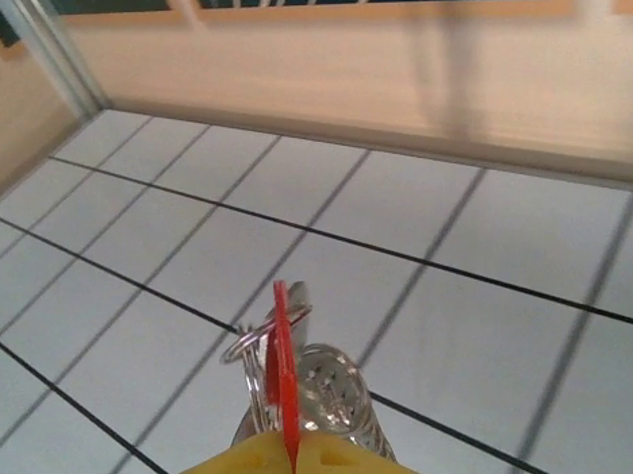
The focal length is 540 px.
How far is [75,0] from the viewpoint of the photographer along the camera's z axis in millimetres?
599

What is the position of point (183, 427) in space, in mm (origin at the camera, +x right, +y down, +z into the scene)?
(-83, 119, 322)

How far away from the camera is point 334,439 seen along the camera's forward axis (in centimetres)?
8.5

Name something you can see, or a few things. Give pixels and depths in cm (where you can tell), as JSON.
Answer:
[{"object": "pale silver oval keyring", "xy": [327, 389]}, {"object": "small red-headed key", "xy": [282, 343]}, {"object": "white tiled worktop", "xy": [501, 288], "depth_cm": 33.1}, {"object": "wooden rail", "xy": [419, 72], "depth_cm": 41.7}]

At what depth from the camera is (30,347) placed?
16.22 inches

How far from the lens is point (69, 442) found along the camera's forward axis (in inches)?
13.28

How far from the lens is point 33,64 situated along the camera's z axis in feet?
2.172

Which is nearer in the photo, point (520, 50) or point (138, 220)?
point (520, 50)

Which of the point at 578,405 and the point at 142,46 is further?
the point at 142,46

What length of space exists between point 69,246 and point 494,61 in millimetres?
396

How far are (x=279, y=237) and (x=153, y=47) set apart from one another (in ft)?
0.984

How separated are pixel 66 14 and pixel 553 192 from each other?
1.883ft

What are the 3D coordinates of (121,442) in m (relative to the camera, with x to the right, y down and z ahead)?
(-0.125, 0.132, 0.327)

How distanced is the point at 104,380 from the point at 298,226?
0.184 m

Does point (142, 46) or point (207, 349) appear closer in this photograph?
point (207, 349)

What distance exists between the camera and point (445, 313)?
329mm

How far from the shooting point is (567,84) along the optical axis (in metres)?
0.361

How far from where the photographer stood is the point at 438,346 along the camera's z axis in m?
0.315
